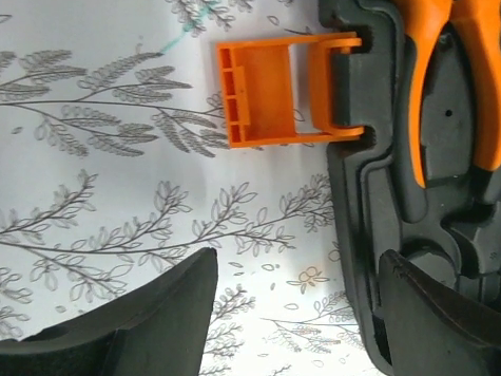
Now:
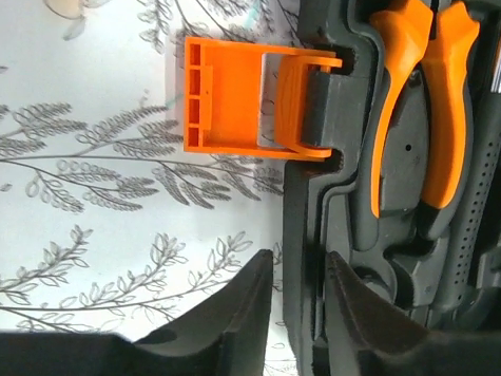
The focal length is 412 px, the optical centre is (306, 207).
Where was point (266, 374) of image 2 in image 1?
[280, 335]
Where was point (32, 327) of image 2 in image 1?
[47, 267]
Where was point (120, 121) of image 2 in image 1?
[117, 67]
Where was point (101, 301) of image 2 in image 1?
[110, 246]
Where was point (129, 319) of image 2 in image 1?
[137, 266]
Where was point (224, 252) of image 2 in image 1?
[228, 203]
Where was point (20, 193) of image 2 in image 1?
[30, 136]
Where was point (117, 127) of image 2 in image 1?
[114, 72]
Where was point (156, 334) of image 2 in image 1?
on the gripper
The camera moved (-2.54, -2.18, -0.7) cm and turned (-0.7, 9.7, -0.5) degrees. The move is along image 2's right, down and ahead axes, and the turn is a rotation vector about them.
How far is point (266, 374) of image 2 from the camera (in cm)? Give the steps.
Same point in image 1: (280, 335)
Lens distortion: small
Without the rotation = (280, 335) rotated by (0.7, -9.7, 0.5) degrees = (208, 332)
Disparity in x = 208 - 266 = -58 px
Pixels from centre = 208 - 306 = -98 px
Depth = (focal length * move right - pixels from centre * move ahead) / disparity = (412 * (-2.54) - (-98) * (-0.7)) / (-58) = (-1046.48 - 68.6) / (-58) = -1115.08 / (-58) = 19.2 cm
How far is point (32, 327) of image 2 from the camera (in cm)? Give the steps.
Same point in image 1: (47, 267)
Lens distortion: small
Without the rotation = (47, 267) rotated by (0.7, -9.7, 0.5) degrees = (-63, 267)
Disparity in x = -63 - 32 = -95 px
Pixels from centre = -63 - 306 = -369 px
Depth = (focal length * move right - pixels from centre * move ahead) / disparity = (412 * (-2.54) - (-369) * (-0.7)) / (-95) = (-1046.48 - 258.3) / (-95) = -1304.78 / (-95) = 13.7 cm
